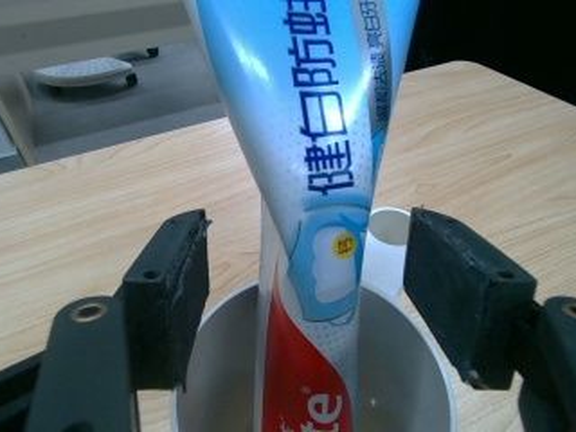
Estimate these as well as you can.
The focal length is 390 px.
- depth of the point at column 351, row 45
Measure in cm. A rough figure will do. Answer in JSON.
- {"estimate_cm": 8}
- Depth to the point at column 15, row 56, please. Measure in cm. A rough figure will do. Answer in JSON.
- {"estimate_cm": 111}
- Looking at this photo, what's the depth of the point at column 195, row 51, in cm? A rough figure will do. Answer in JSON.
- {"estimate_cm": 205}
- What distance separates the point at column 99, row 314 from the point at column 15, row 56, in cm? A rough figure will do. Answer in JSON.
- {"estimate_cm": 139}
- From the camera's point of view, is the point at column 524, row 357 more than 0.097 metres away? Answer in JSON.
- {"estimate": false}
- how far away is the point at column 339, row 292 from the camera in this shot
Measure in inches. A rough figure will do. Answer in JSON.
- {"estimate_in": 3}
